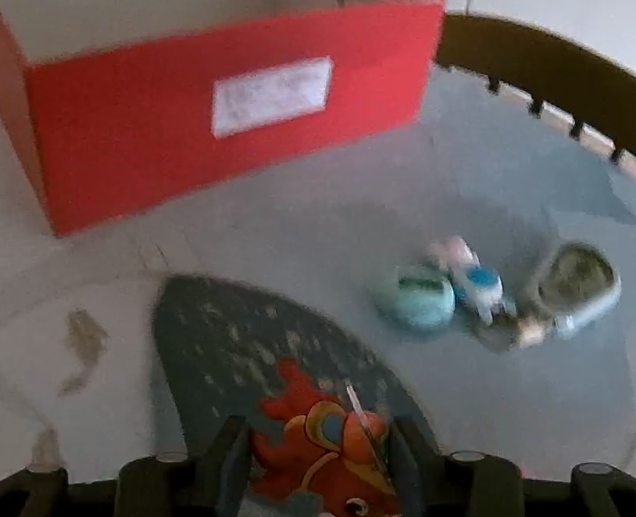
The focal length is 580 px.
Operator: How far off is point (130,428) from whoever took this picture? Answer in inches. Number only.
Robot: 9.2
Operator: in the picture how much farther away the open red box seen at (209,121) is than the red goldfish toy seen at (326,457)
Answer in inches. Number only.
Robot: 6.9
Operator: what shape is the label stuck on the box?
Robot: a rectangle
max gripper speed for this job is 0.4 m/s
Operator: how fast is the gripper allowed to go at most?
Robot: it can go up to 0.4 m/s.
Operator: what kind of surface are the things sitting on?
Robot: they're on a grey, worn-looking tabletop with some stains on it.
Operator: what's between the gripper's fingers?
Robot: an orange-red fish figure
